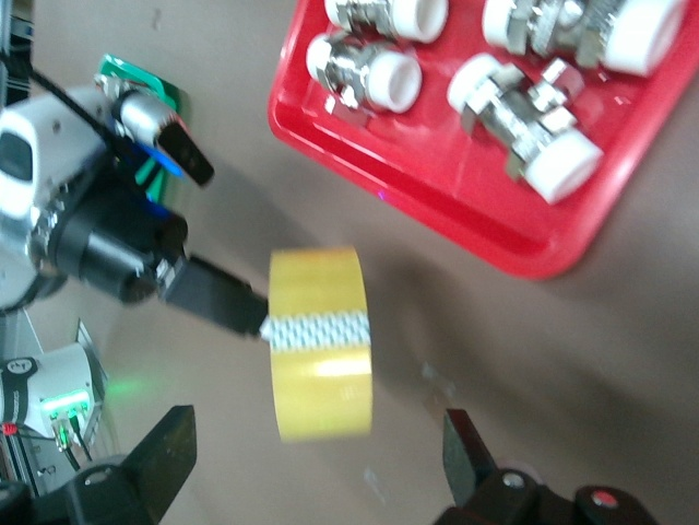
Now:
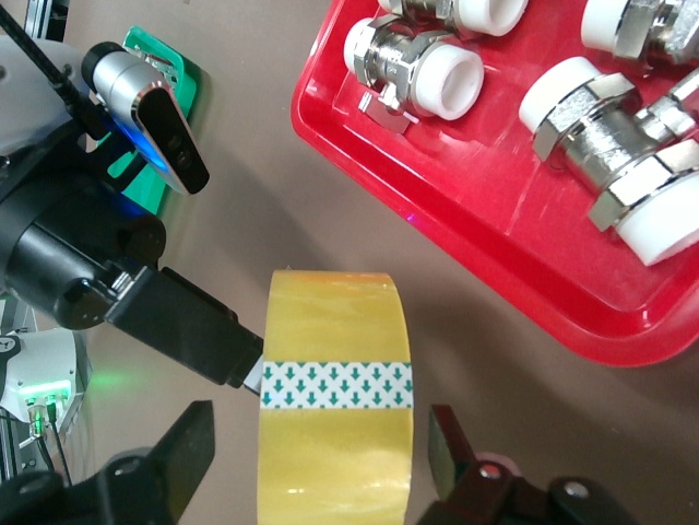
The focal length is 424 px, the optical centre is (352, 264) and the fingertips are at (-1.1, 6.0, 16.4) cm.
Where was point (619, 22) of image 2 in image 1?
[507, 29]
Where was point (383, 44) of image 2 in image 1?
[339, 55]
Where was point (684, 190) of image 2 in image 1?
[562, 145]
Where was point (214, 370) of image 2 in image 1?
[237, 328]
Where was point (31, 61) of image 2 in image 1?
[74, 112]
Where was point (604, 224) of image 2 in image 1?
[515, 176]
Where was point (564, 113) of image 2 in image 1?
[478, 97]
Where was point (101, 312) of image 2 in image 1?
[149, 292]
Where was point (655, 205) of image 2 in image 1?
[544, 157]
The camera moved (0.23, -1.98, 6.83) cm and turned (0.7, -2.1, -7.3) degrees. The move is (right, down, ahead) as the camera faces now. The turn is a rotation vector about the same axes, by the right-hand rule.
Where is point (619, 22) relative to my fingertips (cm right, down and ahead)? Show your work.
Same point in image 1: (507, 29)
Lens distortion: small
With the camera's turn undone = (507, 29) rotated by (-0.7, 2.1, 7.3) degrees = (553, 55)
Shift in x = 553 - 619 = -66 px
Pixels from centre = 553 - 352 = 201 px
Depth = (focal length * move right - pixels from centre * move ahead) / shift = (424 * 0.23 - 201 * 6.83) / (-66) = (97.52 - 1372.83) / (-66) = -1275.31 / (-66) = 19.3 cm
Right of the camera ≈ 12.4 cm
Down from the camera ≈ -11.2 cm
From the fingertips = (right, down, depth) - fingertips = (12.4, -11.2, 19.3) - (-1.1, 6.0, 16.4) = (13.5, -17.2, 2.9) cm
Between the fingers? no
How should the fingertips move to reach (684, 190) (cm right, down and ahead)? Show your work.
Same point in image 1: (562, 145)
Lens distortion: small
With the camera's turn undone = (562, 145) rotated by (-0.7, 2.1, 7.3) degrees = (594, 177)
Shift in x = 594 - 684 = -90 px
Pixels from centre = 594 - 352 = 242 px
Depth = (focal length * move right - pixels from centre * move ahead) / shift = (424 * 0.23 - 242 * 6.83) / (-90) = (97.52 - 1652.86) / (-90) = -1555.34 / (-90) = 17.3 cm
Right of the camera = (x - centre x) * depth / focal length = (684 - 352) * 17.3 / 424 = 13.5 cm
Down from the camera = (y - centre y) * depth / focal length = (190 - 264) * 17.3 / 424 = -3.0 cm
From the fingertips = (right, down, depth) - fingertips = (13.5, -3.0, 17.3) - (-1.1, 6.0, 16.4) = (14.6, -9.0, 0.9) cm
Between the fingers? no
